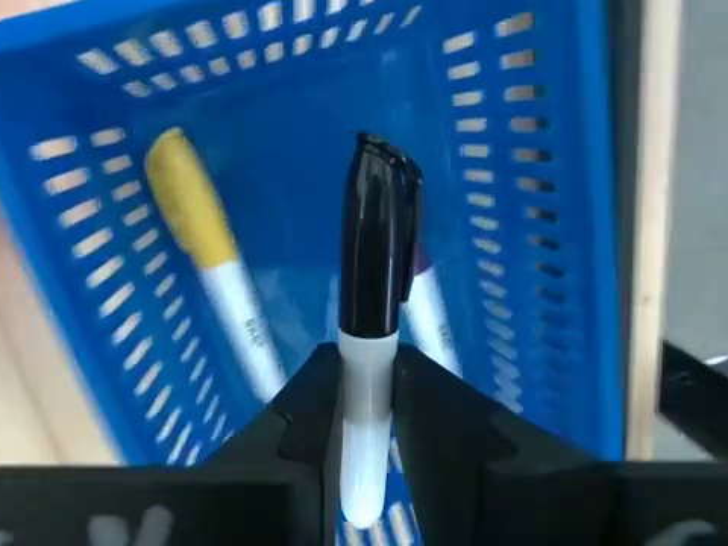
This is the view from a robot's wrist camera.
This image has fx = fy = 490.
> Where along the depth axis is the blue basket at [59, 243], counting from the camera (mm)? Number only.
94
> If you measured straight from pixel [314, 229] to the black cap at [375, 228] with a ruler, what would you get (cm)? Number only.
6.3
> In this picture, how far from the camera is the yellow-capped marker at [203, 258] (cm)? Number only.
14.0
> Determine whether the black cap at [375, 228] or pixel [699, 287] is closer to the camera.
black cap at [375, 228]
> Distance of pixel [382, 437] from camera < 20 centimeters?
Yes.
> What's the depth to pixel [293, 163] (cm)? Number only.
14.4
